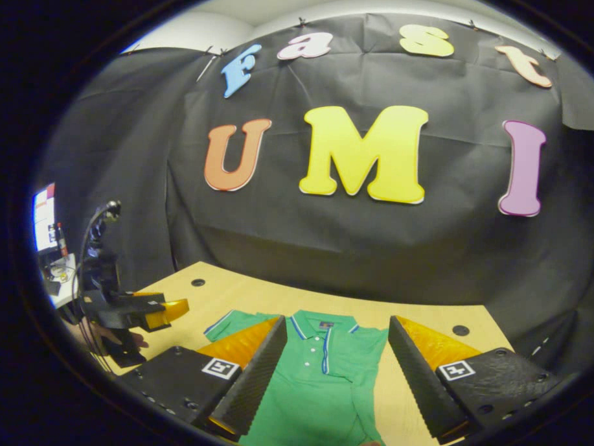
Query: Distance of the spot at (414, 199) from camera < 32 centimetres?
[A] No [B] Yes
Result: [A] No
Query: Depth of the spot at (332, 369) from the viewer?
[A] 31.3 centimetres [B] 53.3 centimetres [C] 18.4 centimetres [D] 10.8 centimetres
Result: [A] 31.3 centimetres
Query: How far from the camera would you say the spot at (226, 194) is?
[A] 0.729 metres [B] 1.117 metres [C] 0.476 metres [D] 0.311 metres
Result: [A] 0.729 metres
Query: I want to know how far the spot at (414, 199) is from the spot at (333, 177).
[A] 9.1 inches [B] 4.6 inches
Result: [A] 9.1 inches
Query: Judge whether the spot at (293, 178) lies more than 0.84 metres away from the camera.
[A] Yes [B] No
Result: [B] No
